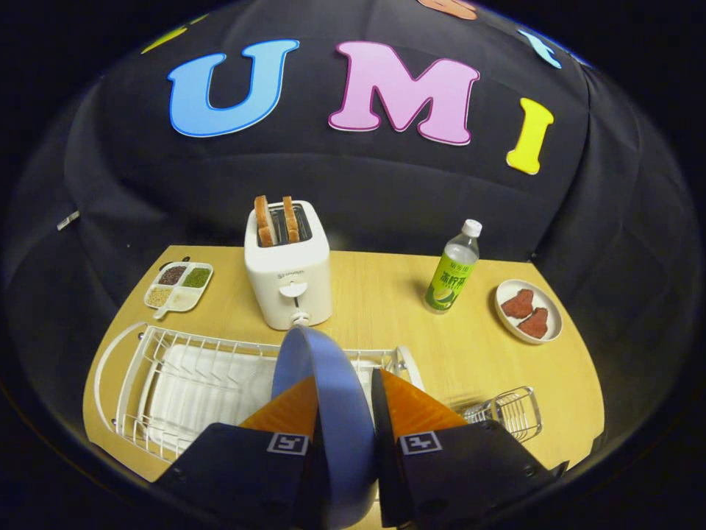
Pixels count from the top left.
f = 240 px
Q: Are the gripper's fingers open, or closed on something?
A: The gripper is closed on a blue plate.
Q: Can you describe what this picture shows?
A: A gripper with orange fingers holds a blue plate over a white dish rack on a wooden table, with a toaster, a bottle and some dishes of food nearby and big colourful letters on a dark cloth behind.
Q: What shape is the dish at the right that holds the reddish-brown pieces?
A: It is round.
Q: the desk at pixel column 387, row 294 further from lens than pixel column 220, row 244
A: no
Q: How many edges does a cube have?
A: Twelve edges
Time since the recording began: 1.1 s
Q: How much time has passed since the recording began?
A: 1.1 seconds
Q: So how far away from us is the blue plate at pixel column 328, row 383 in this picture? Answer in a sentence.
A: Looking through the camera, the blue plate at pixel column 328, row 383 is about 103 mm away.
